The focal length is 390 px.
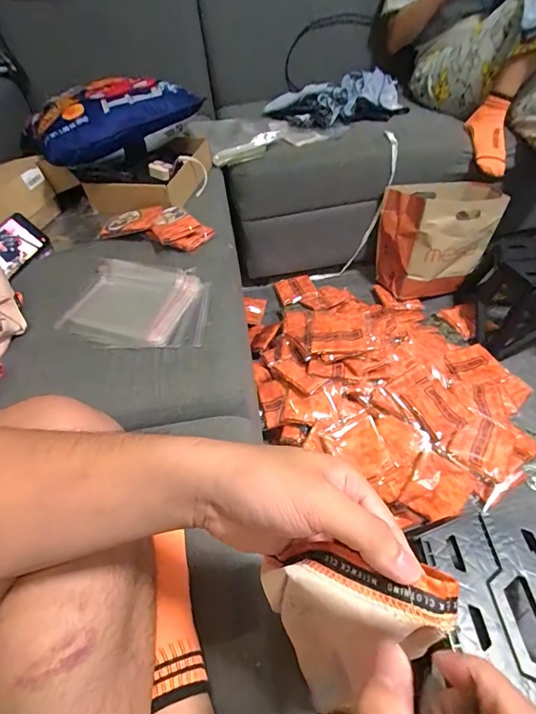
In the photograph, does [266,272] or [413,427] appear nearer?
[413,427]

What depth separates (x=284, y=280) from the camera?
131.0cm

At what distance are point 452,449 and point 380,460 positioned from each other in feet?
0.510

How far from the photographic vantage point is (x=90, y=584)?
284 mm

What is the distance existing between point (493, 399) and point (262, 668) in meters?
0.795

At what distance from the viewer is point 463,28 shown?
3.486 feet

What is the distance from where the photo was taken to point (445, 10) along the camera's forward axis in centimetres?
110.7

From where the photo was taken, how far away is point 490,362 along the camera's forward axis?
1003 mm

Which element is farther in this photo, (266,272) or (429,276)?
(266,272)

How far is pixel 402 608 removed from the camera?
19.3 centimetres

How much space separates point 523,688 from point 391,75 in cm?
146.6

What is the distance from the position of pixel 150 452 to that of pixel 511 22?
1340mm

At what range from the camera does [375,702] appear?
16.5 cm

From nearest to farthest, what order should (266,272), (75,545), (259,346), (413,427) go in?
(75,545) → (413,427) → (259,346) → (266,272)

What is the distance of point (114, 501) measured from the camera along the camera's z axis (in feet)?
0.753

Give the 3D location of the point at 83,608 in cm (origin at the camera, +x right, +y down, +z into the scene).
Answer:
(-13.2, 17.9, 27.8)

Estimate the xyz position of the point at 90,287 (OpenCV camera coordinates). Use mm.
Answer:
(-328, -129, 726)

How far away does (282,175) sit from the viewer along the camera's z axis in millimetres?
1070

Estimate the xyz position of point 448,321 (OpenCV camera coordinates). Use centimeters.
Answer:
(51.8, -10.4, 111.8)

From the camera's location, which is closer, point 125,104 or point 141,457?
point 141,457

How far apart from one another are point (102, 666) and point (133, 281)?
22.77 inches

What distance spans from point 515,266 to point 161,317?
845mm

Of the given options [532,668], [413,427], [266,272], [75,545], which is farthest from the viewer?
[266,272]
